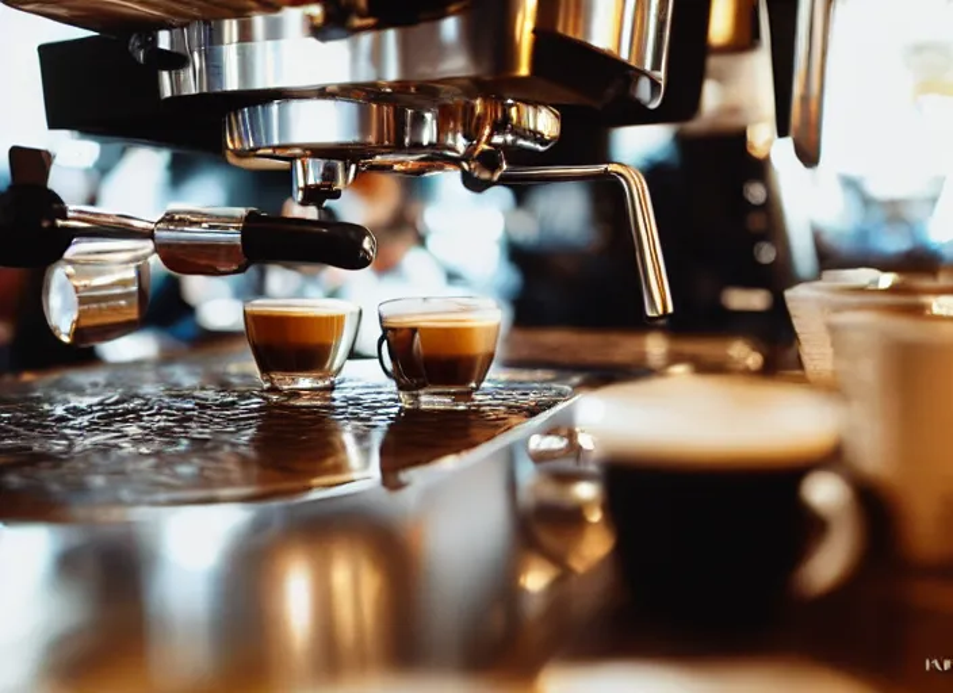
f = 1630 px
How far is the chrome lever located at x=632, y=213 located from the second glass espresso cup located at x=439, y=348?
A. 358 mm B. 129 mm C. 215 mm D. 78 mm
B
Is the breadth of the second glass espresso cup located at x=439, y=348 smaller than 100 mm?
A. No B. Yes
B
How far back from the lens is the second glass espresso cup located at x=439, y=348?
A. 414 mm B. 817 mm C. 295 mm D. 582 mm
B
